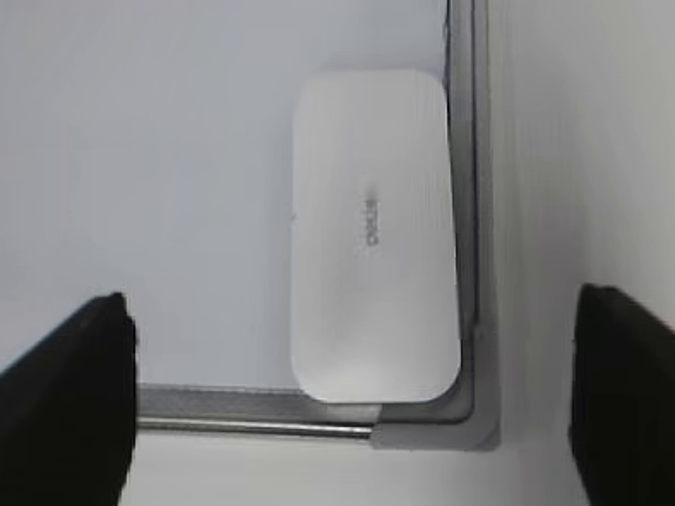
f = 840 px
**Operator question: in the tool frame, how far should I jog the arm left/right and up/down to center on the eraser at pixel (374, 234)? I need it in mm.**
13 millimeters to the right and 85 millimeters down

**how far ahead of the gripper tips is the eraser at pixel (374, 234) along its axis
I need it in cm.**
Around 19.0 centimeters

